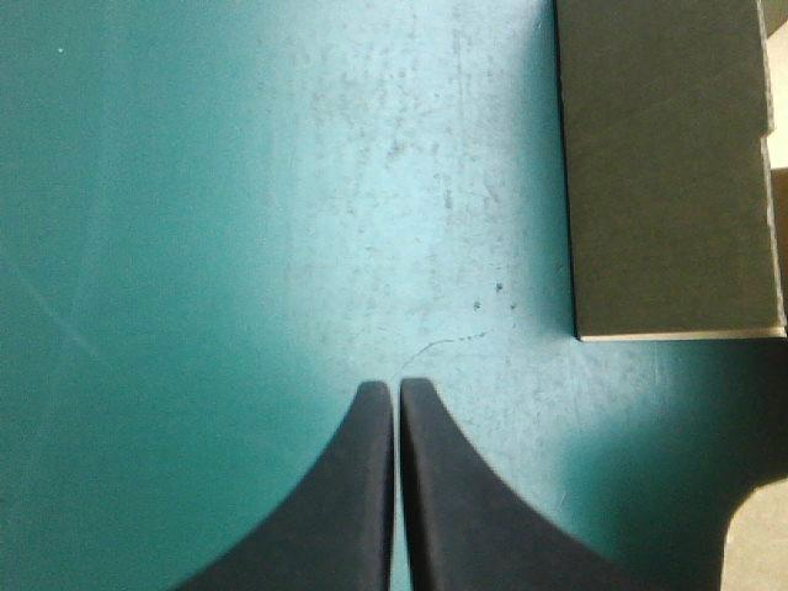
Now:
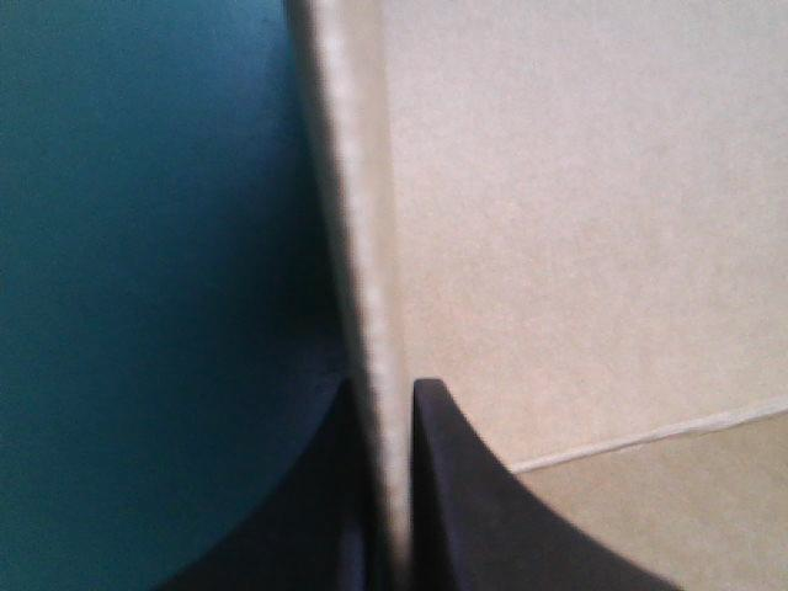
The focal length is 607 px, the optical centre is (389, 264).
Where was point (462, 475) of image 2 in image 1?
on the gripper
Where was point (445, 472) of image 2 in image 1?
on the gripper
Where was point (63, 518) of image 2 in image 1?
out of view
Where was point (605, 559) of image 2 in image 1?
on the gripper
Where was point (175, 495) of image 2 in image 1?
out of view
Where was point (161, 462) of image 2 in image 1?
out of view
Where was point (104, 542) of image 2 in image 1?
out of view
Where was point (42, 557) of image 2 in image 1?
out of view
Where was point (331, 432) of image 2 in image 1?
on the gripper
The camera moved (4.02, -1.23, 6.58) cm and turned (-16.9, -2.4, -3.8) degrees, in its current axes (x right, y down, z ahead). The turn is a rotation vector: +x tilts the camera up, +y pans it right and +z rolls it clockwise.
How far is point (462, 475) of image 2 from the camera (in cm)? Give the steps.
Match in image 1: it moves with the camera, so can't triangulate
Depth by eye ≈ 8.2 cm
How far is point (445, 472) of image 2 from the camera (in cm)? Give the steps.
Match in image 1: it moves with the camera, so can't triangulate
Depth by eye ≈ 8.2 cm
